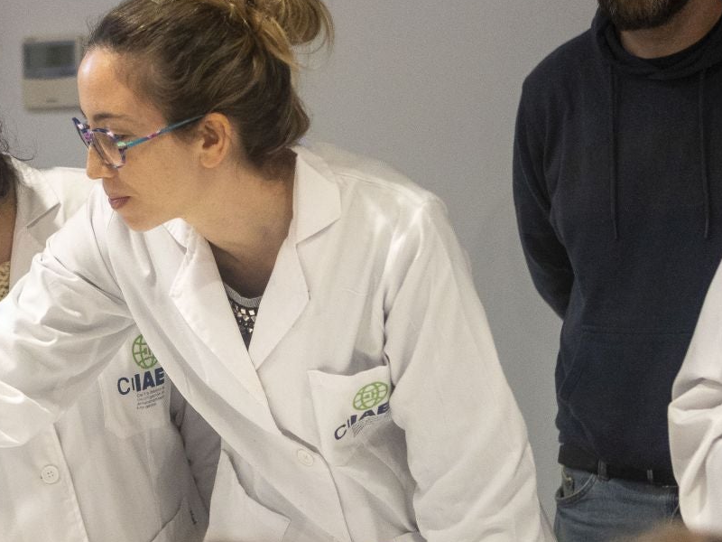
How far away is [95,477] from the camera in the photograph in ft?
7.89

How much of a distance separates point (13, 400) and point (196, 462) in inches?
14.0

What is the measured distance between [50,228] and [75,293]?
25 centimetres

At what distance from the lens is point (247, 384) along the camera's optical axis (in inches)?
86.4

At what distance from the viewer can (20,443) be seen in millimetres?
2344

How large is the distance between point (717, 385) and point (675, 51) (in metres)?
0.71

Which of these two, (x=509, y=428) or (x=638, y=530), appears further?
(x=638, y=530)

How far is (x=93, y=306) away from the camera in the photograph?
232 centimetres

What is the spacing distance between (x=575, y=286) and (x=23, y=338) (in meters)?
0.99

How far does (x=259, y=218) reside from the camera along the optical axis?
221cm

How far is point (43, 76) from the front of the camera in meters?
3.32

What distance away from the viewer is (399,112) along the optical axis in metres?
3.11

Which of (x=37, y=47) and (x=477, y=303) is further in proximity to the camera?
(x=37, y=47)

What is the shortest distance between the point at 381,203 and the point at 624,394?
26.7 inches

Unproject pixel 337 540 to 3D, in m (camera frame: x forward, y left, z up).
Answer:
(2.19, 0.03, -0.36)

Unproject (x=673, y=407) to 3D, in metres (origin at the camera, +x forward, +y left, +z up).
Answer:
(2.20, -0.41, -0.18)

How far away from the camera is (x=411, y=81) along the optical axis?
3.09m

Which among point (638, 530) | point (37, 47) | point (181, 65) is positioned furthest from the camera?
point (37, 47)

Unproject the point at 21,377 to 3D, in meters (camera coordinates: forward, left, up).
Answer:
(2.30, 0.48, -0.15)

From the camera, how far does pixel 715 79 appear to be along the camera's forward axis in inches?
106

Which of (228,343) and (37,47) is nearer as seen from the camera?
(228,343)

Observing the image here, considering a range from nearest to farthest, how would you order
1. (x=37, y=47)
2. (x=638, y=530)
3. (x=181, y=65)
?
1. (x=181, y=65)
2. (x=638, y=530)
3. (x=37, y=47)

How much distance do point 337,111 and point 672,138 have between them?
0.72 meters
